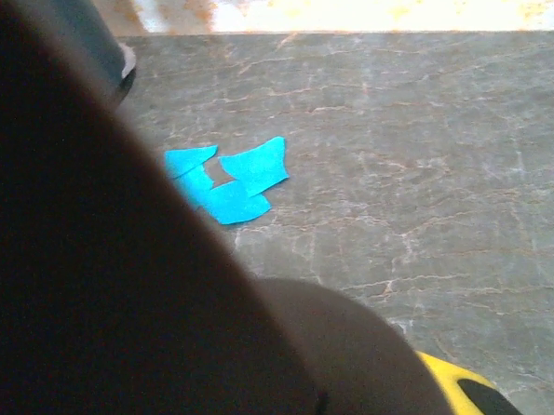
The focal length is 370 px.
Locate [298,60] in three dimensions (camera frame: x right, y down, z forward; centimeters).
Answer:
(2.8, -19.2, 46.9)

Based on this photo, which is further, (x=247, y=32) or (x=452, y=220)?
(x=247, y=32)

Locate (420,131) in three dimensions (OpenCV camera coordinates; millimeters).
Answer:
(143, -76, 358)

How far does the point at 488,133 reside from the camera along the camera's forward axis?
1.113ft

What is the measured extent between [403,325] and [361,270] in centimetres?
5.1

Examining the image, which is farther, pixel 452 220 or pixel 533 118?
pixel 533 118

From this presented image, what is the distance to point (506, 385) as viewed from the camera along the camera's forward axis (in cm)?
22.7

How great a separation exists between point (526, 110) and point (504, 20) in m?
0.141

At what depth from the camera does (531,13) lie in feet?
1.300

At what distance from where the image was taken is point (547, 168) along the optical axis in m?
0.305

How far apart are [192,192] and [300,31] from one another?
295 mm

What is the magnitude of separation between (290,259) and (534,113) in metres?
0.273

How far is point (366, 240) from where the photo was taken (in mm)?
305

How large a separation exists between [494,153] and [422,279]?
5.71 inches

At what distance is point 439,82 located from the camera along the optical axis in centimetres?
39.1

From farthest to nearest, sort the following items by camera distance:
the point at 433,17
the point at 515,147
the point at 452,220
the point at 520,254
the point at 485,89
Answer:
the point at 433,17, the point at 485,89, the point at 515,147, the point at 452,220, the point at 520,254

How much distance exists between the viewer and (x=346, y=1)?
458 millimetres

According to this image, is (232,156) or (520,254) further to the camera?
(232,156)

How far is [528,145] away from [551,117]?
43 mm

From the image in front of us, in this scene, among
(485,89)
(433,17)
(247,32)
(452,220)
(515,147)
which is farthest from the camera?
(247,32)

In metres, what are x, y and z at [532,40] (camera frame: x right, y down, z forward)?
(0.286, -0.187, 0.397)

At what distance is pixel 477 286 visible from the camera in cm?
26.5

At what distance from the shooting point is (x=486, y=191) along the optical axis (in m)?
0.306
